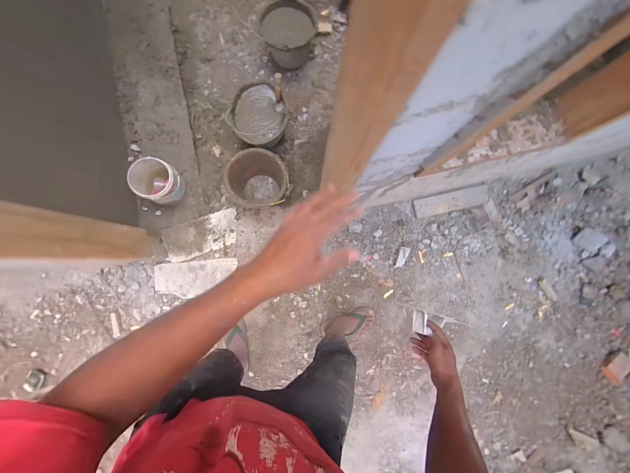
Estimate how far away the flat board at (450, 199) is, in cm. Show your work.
Edge pixels: (414, 210), (487, 193)
Physical size ~ 37.3 cm
Size in the image = sqrt((487 - 414)**2 + (210 - 193)**2) = 75 px
Focal length ~ 270 px
Depth = focal length * physical size / size in the image = 270 * 37.3 / 75 = 134.3 cm
